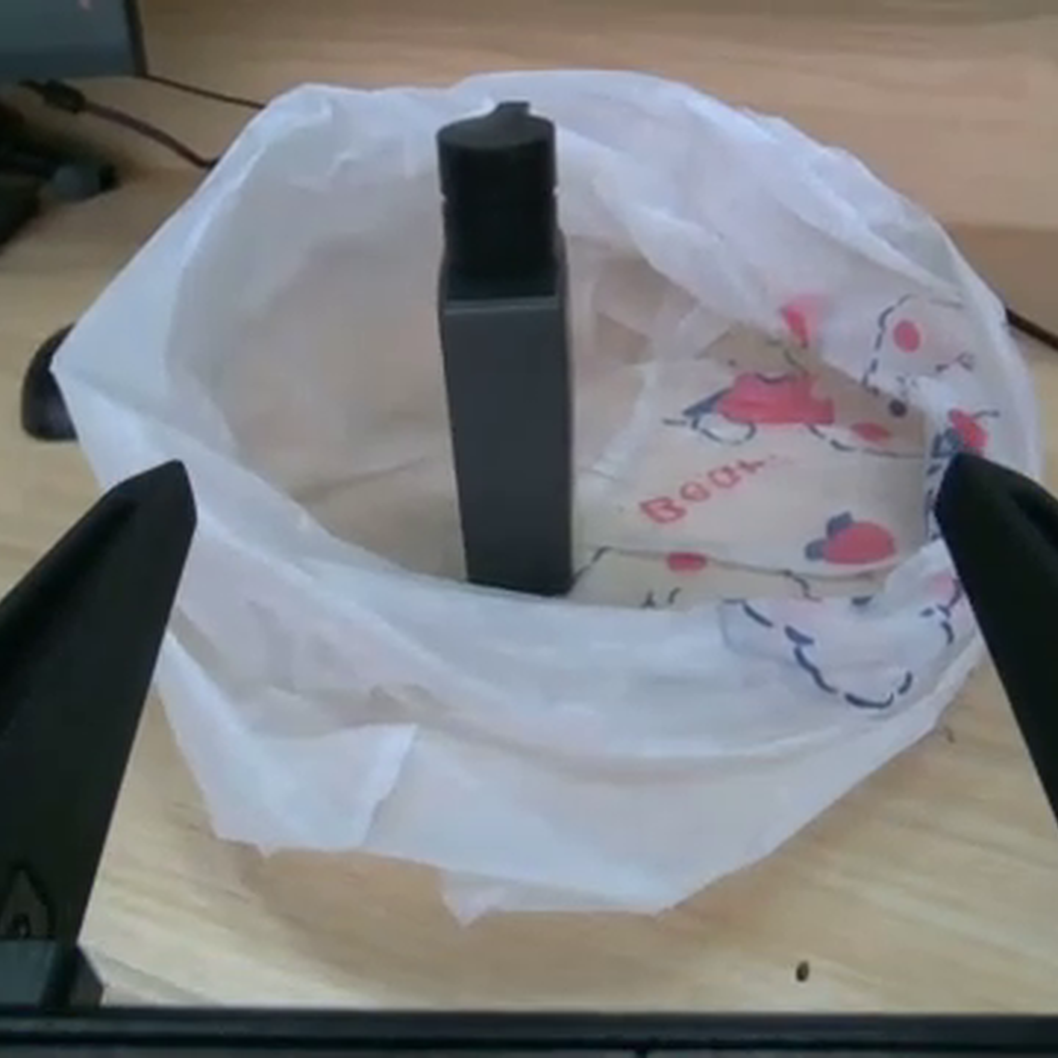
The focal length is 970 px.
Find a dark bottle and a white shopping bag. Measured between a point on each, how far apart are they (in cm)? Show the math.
Dark bottle: at (506, 351), depth ≈ 25.0 cm
White shopping bag: at (445, 794), depth ≈ 21.3 cm
Offset in the image plane ≈ 10.6 cm
Depth offset = 25.0 − 21.3 = 3.7 cm
Straight-line distance = √(offset in the image plane² + depth offset²) = √(10.6² + 3.7²) = 11.2 cm
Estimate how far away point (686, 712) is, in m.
0.23
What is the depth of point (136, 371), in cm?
24.7
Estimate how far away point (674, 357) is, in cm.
40.7
